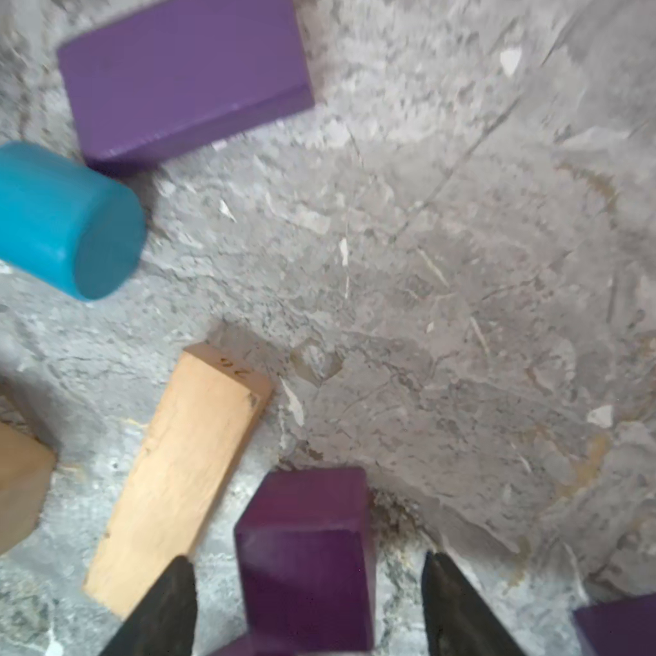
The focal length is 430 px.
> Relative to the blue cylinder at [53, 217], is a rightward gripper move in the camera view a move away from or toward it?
away from
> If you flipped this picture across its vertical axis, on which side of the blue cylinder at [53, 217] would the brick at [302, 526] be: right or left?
left
